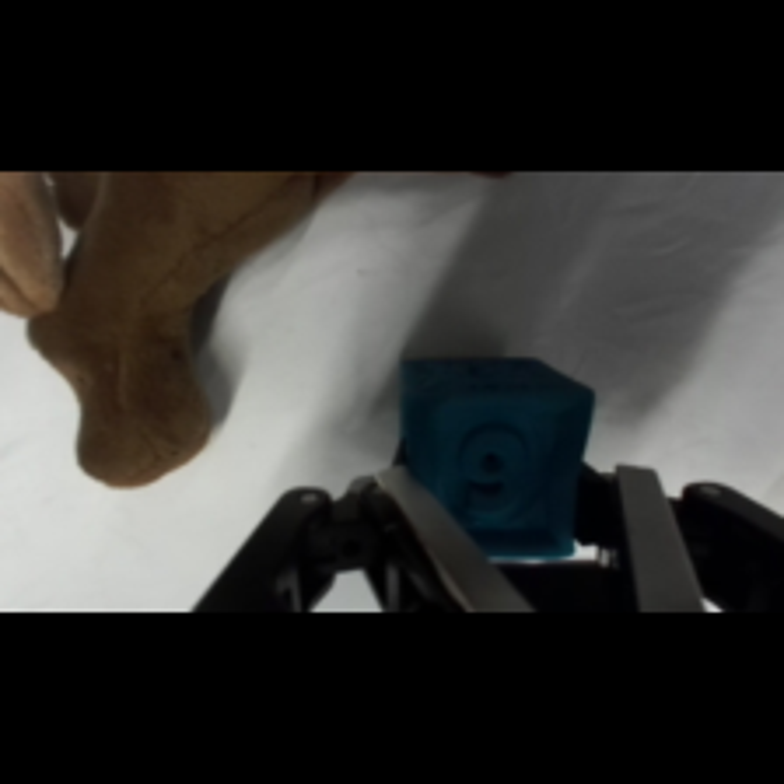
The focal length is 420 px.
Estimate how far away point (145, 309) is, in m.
0.131
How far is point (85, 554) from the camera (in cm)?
19.5
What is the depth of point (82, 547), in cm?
19.5
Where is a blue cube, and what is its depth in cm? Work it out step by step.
Location: (502, 446)
Edges: (407, 460), (582, 460)
Size in the image = 582 - 407 = 175 px
Real size: about 5.2 cm
Depth = focal length * real size / size in the image = 420 * 5.2 / 175 = 12.5 cm
